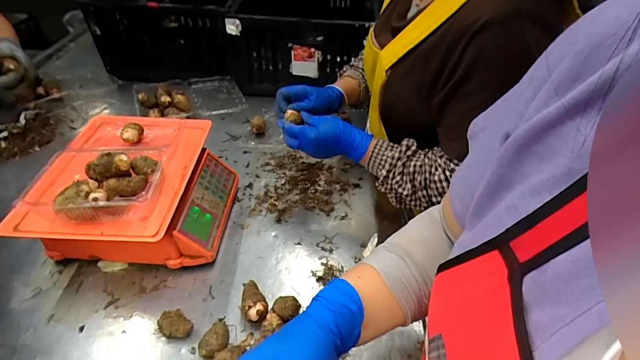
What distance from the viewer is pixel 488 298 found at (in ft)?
0.75

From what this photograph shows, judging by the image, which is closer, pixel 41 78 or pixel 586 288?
pixel 586 288

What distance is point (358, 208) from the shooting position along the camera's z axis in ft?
2.33

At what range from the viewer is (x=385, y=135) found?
0.61 meters

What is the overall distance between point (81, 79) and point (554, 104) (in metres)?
1.25

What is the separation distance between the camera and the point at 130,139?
62.4cm

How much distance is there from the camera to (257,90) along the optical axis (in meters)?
1.02

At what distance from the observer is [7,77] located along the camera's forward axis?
2.521 ft

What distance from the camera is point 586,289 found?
18.0 centimetres

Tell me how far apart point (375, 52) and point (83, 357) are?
0.65 m

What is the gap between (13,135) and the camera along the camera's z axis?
2.623 feet

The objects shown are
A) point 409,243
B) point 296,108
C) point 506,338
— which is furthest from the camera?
point 296,108

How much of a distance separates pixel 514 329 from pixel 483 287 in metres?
0.03

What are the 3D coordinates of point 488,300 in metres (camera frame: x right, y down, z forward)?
(0.113, 0.081, 0.227)

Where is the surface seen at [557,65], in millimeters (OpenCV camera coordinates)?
(154, -74, 219)

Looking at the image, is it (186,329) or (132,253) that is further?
(132,253)

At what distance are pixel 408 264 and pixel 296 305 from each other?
0.751ft

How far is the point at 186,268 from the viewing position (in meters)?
0.59

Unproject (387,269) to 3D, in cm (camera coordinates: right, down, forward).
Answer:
(7.0, 9.3, 35.1)

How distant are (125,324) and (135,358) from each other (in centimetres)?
5.8

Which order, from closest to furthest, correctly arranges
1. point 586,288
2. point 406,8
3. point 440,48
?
point 586,288 < point 440,48 < point 406,8

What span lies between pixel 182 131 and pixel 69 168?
0.20 metres
